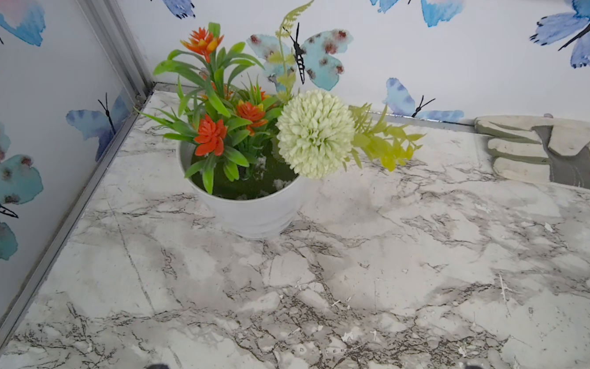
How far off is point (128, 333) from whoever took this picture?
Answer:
roughly 30.4cm
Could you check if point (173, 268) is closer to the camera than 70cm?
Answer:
yep
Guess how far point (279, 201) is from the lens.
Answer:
roughly 26.7cm
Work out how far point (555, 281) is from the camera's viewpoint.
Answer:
roughly 32.6cm
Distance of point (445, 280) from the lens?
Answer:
roughly 32.9cm
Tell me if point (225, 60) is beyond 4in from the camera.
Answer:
yep
